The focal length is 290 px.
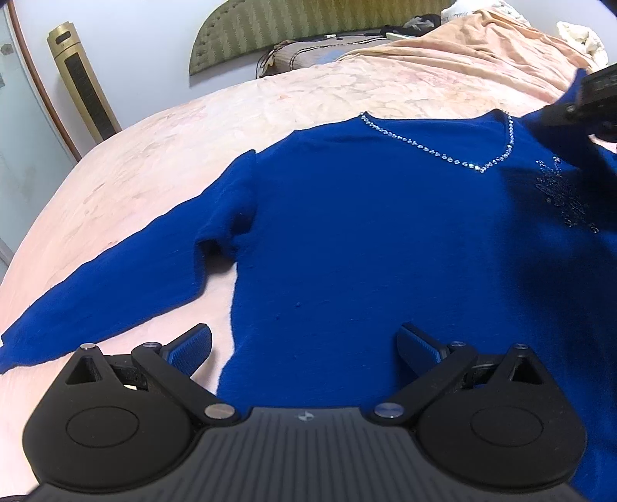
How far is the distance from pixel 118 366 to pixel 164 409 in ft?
0.12

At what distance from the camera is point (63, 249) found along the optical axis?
295mm

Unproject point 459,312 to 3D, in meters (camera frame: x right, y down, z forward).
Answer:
(0.090, 0.032, 0.149)

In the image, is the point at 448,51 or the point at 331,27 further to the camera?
the point at 331,27

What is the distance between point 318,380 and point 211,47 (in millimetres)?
1415

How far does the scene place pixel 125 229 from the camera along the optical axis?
281 mm

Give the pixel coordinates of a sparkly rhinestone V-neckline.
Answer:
(480, 168)

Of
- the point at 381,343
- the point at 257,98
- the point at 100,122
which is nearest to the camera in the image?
the point at 381,343

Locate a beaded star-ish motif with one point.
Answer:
(563,193)

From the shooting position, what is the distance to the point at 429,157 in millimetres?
251

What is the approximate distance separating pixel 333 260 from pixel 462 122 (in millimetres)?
251

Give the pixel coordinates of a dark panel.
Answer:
(83, 81)

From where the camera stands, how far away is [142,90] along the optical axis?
105.8cm

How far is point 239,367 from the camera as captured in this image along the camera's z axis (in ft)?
0.50

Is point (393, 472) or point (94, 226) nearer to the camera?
point (393, 472)

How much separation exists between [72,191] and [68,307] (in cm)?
35.8

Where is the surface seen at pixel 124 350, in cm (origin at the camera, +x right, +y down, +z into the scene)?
(-13.7, 7.1, 18.1)

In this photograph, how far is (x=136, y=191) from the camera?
1.094 feet

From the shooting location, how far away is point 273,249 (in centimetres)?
21.0

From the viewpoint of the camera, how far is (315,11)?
101.9 centimetres
